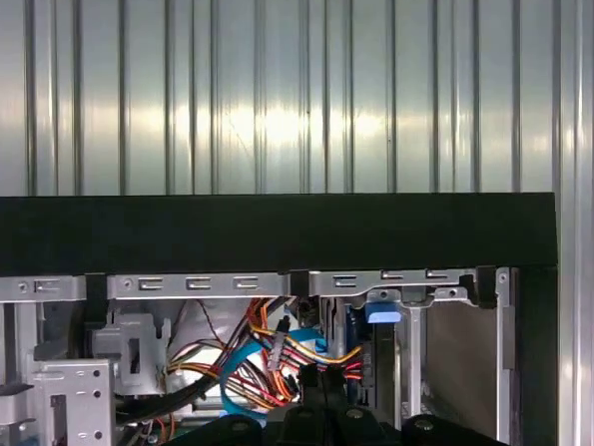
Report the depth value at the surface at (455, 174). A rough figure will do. 0.37 metres
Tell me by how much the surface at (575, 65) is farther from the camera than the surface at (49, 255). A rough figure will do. 0.19 metres
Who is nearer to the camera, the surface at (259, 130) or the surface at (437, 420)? the surface at (437, 420)
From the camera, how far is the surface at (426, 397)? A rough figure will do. 0.35 metres
